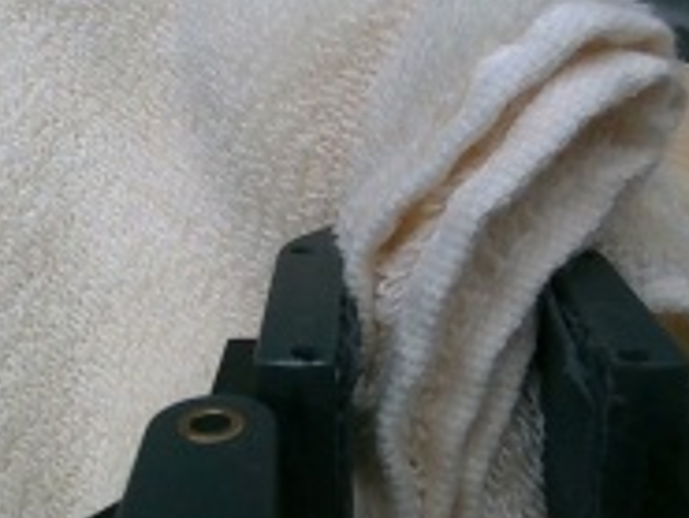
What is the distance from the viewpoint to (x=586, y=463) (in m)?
0.077

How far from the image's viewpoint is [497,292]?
8.3 centimetres

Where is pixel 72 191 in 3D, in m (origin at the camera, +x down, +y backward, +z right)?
(-0.009, -0.112, -0.037)

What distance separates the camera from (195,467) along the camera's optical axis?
6.3 centimetres

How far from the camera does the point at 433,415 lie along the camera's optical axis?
83 mm

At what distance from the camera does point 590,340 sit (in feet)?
0.253

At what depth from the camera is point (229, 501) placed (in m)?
0.060

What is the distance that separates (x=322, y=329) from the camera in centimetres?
7.8

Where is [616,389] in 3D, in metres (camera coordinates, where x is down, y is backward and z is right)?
(0.012, -0.072, 0.024)

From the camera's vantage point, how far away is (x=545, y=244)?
8.4 cm

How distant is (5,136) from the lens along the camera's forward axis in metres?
0.114
